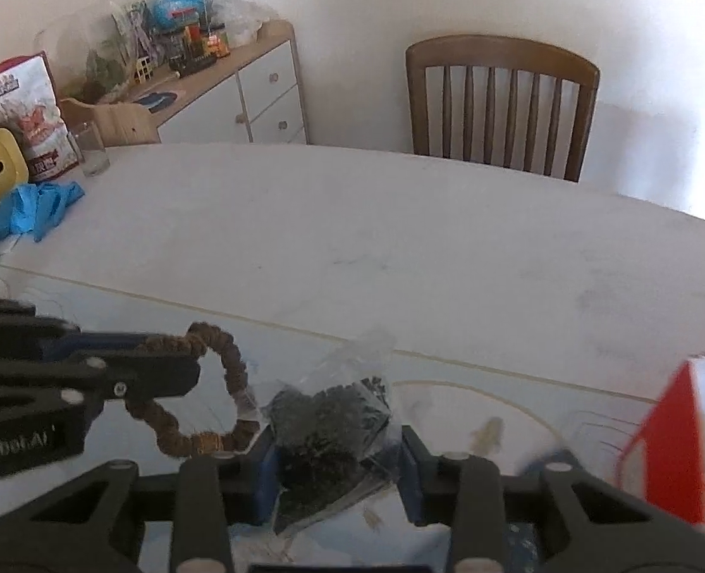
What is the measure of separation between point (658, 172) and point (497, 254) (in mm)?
975

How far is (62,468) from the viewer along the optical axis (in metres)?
0.295

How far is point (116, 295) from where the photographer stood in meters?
0.438

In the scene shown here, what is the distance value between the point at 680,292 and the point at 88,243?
661mm

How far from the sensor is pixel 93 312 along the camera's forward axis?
0.422 meters

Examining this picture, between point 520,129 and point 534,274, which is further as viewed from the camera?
point 520,129

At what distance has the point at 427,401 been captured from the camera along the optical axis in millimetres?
320

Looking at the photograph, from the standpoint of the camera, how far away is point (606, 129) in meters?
1.041

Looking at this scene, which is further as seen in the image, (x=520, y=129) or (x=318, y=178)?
(x=520, y=129)

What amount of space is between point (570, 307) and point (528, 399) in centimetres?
10.5

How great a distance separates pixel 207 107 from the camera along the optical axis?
0.858 metres

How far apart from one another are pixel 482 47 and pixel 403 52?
0.742ft

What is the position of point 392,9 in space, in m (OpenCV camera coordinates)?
(0.102, -0.690, 1.023)

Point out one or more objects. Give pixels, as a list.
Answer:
- bracelet (232, 375)

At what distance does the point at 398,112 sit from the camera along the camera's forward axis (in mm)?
1214

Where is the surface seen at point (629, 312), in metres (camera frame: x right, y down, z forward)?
(0.242, 0.018, 0.361)

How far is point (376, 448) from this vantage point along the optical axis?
122 millimetres

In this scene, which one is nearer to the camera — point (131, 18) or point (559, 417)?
point (559, 417)
